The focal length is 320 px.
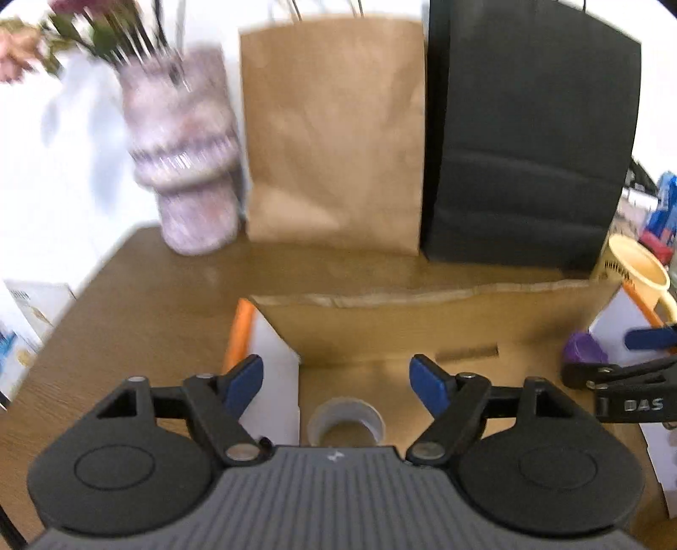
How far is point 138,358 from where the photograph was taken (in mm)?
234

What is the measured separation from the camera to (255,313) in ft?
0.603

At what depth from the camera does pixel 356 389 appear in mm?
213

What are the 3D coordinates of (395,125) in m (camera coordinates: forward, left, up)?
(0.291, -0.059, 0.159)

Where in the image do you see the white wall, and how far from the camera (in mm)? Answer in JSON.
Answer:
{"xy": [76, 178], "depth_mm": 401}

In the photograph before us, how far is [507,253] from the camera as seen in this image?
32.9cm

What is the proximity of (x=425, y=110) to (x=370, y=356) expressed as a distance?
0.247m

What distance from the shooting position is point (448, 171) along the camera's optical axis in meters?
0.285

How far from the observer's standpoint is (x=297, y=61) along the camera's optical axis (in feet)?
0.889

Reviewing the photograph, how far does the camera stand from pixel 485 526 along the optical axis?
0.036 m

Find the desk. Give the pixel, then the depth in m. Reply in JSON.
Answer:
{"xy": [140, 305], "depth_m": 0.288}

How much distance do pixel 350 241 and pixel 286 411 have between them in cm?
22.5

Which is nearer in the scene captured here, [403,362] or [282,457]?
[282,457]

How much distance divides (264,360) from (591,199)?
382mm

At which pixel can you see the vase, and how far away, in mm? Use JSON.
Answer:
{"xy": [185, 156], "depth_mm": 277}

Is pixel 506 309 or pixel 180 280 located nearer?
pixel 506 309

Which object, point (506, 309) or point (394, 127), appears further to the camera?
point (394, 127)

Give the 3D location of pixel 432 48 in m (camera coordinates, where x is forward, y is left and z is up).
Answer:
(0.243, -0.096, 0.235)

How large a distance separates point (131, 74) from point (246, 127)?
153mm

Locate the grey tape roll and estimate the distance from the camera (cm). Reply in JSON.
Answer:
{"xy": [346, 425], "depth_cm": 18.6}

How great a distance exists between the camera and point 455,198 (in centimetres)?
30.0
